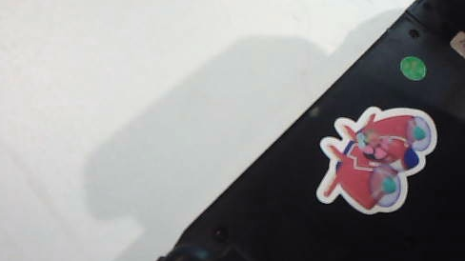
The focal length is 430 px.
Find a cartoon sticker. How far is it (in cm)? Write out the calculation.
Location: (382, 149)
Opposite edges: (328, 156), (424, 164)
Apparent size = √((424 − 328)² + (164 − 156)²) = 96 px
Actual size ≈ 3.4 cm
Distance from the camera = focal length × actual size / apparent size = 430 × 3.4 / 96 = 15.2 cm
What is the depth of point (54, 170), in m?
0.140
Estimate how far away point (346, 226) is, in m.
0.136
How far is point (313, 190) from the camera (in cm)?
13.8
